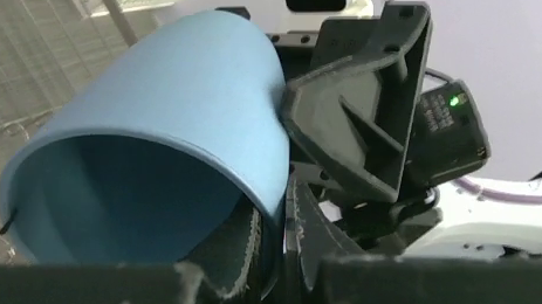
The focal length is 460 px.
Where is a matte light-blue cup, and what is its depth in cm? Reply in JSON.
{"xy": [142, 165], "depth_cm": 17.4}
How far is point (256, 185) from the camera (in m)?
0.12
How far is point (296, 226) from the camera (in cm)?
10.2
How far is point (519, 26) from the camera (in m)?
0.69
